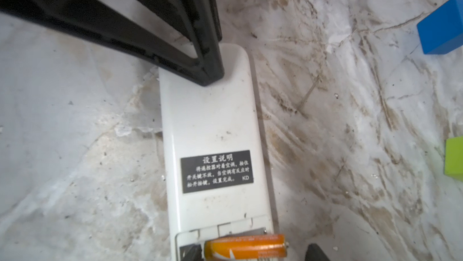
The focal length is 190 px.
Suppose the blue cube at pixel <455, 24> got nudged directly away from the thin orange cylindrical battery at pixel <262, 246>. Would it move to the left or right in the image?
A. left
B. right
B
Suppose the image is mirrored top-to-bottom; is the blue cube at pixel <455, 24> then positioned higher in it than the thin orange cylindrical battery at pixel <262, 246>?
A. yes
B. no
B
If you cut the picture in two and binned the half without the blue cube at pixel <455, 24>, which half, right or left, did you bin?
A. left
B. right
A
